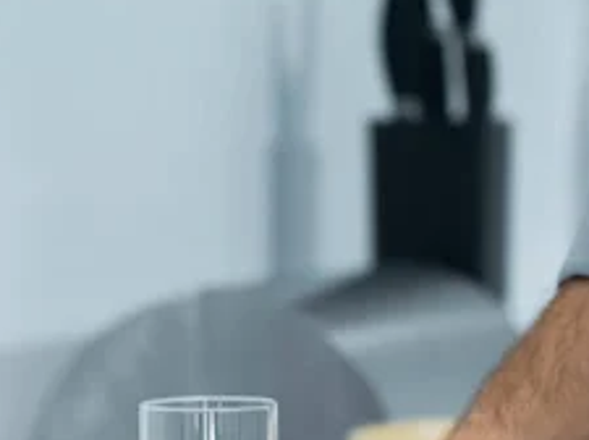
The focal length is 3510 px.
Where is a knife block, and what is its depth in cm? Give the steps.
Position in the image: (443, 197)
Opposite edges: (417, 119), (493, 294)
Apparent size = sqrt((493 - 417)**2 + (294 - 119)**2) = 191 px
Physical size ~ 14.6 cm
Distance from the camera = focal length * physical size / apparent size = 3510 * 14.6 / 191 = 268.3 cm
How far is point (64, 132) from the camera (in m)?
2.288
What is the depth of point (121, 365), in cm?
223.4
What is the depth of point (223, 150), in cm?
255.0
